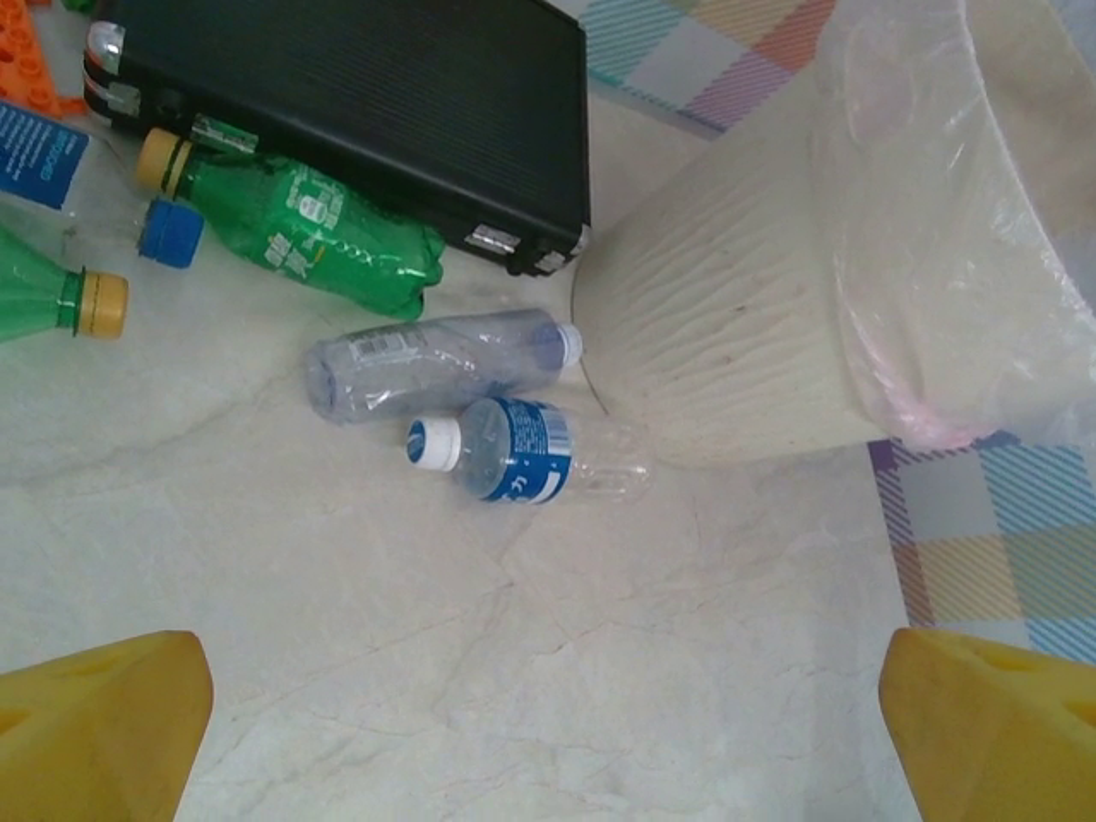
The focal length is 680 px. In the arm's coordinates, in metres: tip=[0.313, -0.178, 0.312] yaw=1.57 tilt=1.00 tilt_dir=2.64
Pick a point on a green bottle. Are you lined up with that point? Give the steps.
Green bottle: at (279, 213)
Spot straight below the gripper: (171, 674)
Error right in the picture ≈ 0.002 m
Error up in the picture ≈ 0.220 m
Picture right, in the arm's axes = (cos(yaw), sin(yaw)) = (cos(1.57), sin(1.57)) = (0.001, 1.000)
Picture up, in the arm's axes = (-sin(yaw), cos(yaw)) = (-1.000, 0.001)
Move = error right × picture right + error up × picture up = 0.002 × (0.001, 1.000) + 0.220 × (-1.000, 0.001) = (-0.220, 0.002) m
New position = tip + move = (0.313, -0.178) + (-0.220, 0.002) = (0.093, -0.176) m
Length of the move = √((-0.220)² + 0.002²) = 0.220 m
Lined up (within 0.02 m)? 0.220 ≥ 0.02, so no
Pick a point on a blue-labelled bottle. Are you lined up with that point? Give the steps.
Blue-labelled bottle: at (507, 449)
Spot straight below the gripper: (171, 674)
Error right in the picture ≈ 0.142 m
Error up in the picture ≈ 0.119 m
Picture right, in the arm's axes = (cos(yaw), sin(yaw)) = (cos(1.57), sin(1.57)) = (0.001, 1.000)
Picture up, in the arm's axes = (-sin(yaw), cos(yaw)) = (-1.000, 0.001)
Move = error right × picture right + error up × picture up = 0.142 × (0.001, 1.000) + 0.119 × (-1.000, 0.001) = (-0.119, 0.142) m
New position = tip + move = (0.313, -0.178) + (-0.119, 0.142) = (0.194, -0.036) m
Length of the move = √((-0.119)² + 0.142²) = 0.185 m
Lined up (within 0.02 m)? 0.185 ≥ 0.02, so no
